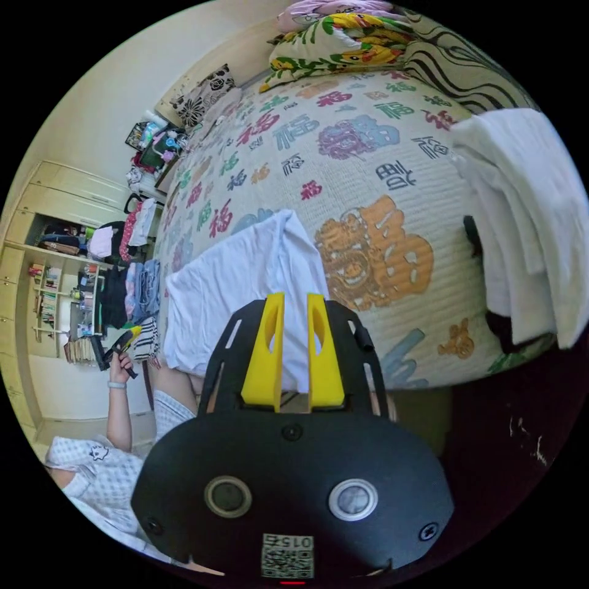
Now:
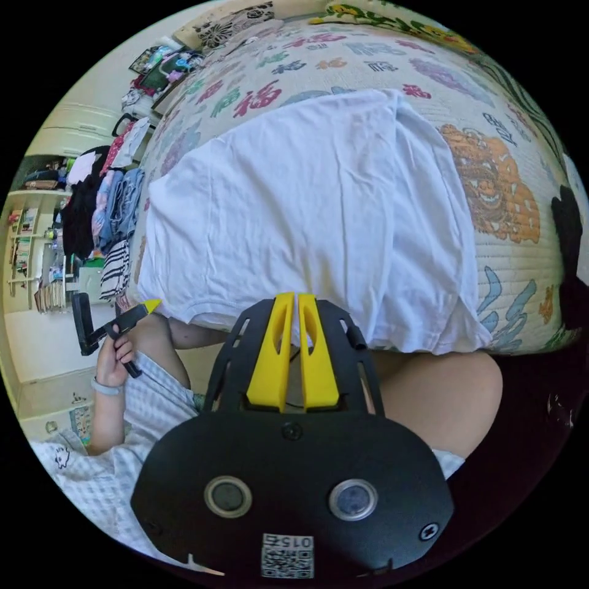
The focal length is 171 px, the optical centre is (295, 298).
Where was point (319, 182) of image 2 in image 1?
[248, 292]
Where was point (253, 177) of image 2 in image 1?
[220, 287]
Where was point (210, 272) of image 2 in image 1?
[206, 342]
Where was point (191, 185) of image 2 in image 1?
[191, 284]
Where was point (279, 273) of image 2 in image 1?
hidden
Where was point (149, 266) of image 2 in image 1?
[171, 335]
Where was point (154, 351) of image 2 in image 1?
[176, 391]
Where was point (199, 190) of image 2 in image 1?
[195, 289]
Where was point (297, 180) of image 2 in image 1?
[238, 291]
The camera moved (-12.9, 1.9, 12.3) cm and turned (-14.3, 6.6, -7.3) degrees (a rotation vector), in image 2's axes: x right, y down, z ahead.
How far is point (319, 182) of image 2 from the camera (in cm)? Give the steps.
Match in image 1: (248, 292)
Lens distortion: too large to triangulate
Depth ≈ 14.1 cm
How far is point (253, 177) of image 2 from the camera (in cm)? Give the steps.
Match in image 1: (220, 287)
Lens distortion: too large to triangulate
Depth ≈ 16.9 cm
